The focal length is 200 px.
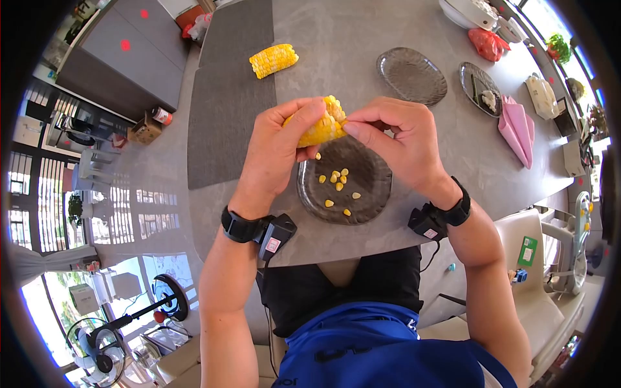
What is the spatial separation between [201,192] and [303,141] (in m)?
0.231

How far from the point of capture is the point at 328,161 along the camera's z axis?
317mm

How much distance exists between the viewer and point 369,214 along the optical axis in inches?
11.73

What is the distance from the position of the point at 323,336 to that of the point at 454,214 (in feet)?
1.077

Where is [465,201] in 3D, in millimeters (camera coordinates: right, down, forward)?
(206, 10, 211)

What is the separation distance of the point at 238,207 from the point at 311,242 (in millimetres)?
138

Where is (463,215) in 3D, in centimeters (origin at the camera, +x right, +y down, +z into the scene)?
(20.7, 3.0, 21.4)

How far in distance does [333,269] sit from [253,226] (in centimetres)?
43.1

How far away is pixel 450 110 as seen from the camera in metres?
0.310

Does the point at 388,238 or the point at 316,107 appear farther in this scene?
the point at 388,238

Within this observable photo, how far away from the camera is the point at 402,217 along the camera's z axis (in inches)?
12.06

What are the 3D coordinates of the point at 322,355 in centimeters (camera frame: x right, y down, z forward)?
(1.6, 28.1, 26.4)

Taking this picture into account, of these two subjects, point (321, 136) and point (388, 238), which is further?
point (388, 238)

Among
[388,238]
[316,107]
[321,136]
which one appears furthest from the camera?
[388,238]

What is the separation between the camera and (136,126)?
98.5 cm

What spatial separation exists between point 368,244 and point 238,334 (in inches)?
10.46

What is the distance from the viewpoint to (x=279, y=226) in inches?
9.60

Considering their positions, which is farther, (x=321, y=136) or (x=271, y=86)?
(x=271, y=86)

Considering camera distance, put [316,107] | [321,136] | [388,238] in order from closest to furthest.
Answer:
[316,107]
[321,136]
[388,238]

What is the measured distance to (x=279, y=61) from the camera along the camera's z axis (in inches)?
11.84

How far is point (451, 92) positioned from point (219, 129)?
1.604 feet

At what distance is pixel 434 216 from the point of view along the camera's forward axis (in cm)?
24.4

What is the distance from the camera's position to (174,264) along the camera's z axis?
2.787m
